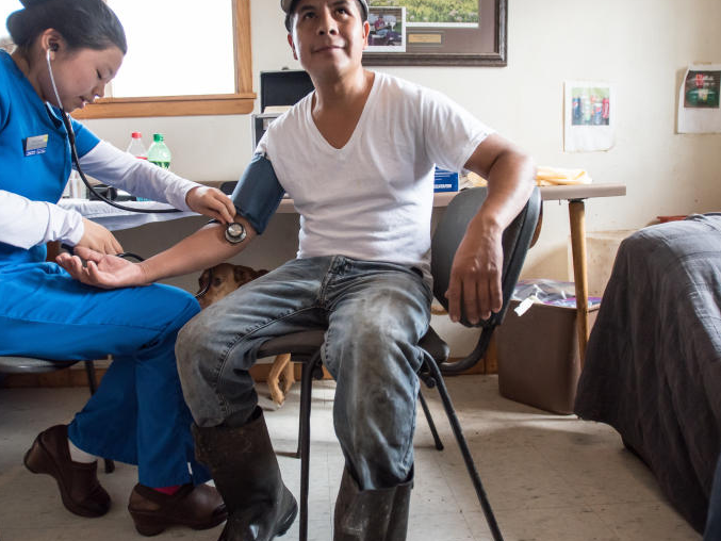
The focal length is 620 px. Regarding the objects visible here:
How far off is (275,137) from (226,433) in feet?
2.10

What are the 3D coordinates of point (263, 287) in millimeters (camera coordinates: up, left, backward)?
(-32, 190, -1204)

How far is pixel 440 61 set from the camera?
231 centimetres

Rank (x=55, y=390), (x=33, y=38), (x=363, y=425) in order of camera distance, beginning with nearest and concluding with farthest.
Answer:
1. (x=363, y=425)
2. (x=33, y=38)
3. (x=55, y=390)

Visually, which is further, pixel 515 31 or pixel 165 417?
pixel 515 31

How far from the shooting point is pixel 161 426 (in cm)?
120

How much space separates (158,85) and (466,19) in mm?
1190

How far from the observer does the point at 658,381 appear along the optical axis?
1.37m

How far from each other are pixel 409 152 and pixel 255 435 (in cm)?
62

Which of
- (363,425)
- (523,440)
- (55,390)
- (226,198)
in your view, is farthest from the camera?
(55,390)

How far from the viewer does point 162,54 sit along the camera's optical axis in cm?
241

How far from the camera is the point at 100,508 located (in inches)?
53.9

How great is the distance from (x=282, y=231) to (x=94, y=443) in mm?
1228

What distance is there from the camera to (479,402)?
2.08 m

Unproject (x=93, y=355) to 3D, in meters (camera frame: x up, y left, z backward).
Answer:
(-0.16, 0.50, -1.14)

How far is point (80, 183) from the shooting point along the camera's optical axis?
1925mm

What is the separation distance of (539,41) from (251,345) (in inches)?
71.3

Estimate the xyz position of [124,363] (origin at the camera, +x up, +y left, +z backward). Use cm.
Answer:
(-19, 49, -127)

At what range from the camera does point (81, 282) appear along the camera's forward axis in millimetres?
1171

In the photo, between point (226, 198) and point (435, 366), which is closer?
point (435, 366)

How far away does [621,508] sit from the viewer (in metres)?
1.38

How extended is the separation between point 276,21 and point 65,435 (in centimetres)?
159

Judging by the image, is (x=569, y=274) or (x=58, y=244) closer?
(x=58, y=244)
